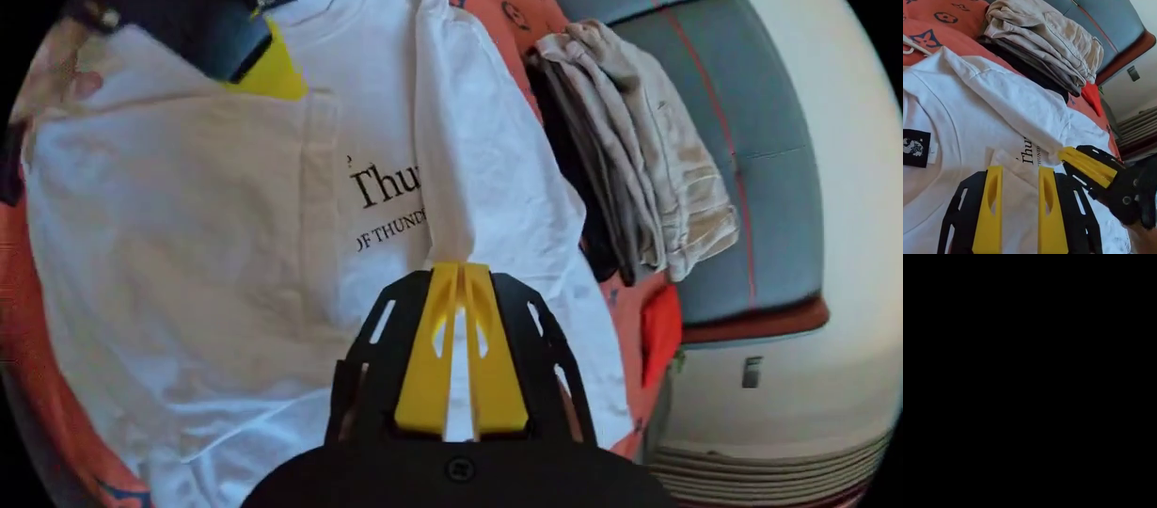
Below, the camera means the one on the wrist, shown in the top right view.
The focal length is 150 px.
Is pixel (1023, 193) more in the foreground than pixel (1126, 87)? True or false?
Answer: True
What's the camera's distance to pixel (1026, 197), in metres? Leave out the unit.
Answer: 0.194
Depth estimate for pixel (1029, 144), please. Measure in metres. Leave out the unit.
Answer: 0.255
How far is pixel (1035, 43) from me, looking through this camera, in metres? Leave out the unit.
Answer: 0.345
Tell me the distance from the viewpoint to pixel (1077, 107). Measure in metres. Leave out the unit.
Answer: 0.579
What's the 3D distance pixel (1026, 197) to pixel (1023, 193), in metres? Leave out the unit.
Answer: 0.009
Can you tell how far pixel (952, 45) is from the camera, in metres? Leave out the unit.
Answer: 0.271
